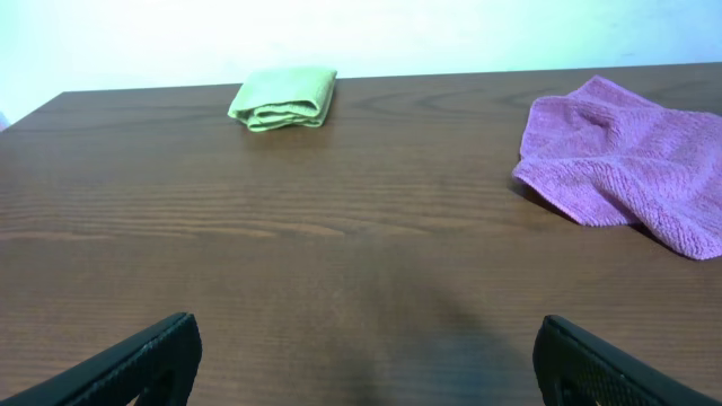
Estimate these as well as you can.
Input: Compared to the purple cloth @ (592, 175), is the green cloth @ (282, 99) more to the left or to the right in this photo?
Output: Left.
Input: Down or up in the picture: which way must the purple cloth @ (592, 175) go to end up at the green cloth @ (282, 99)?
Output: Up.
